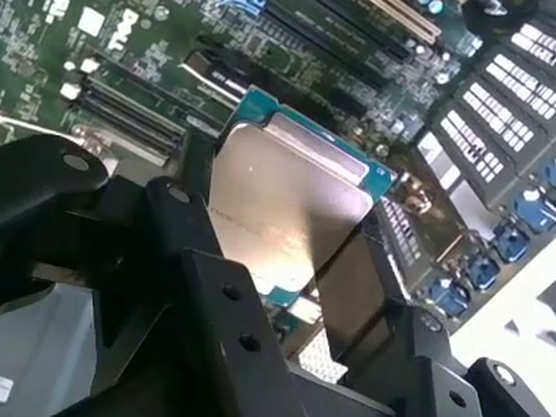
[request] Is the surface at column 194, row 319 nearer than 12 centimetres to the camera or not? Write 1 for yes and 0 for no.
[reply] 1
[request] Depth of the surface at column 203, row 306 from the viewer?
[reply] 8.0 centimetres.
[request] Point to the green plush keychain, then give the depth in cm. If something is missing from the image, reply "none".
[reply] none
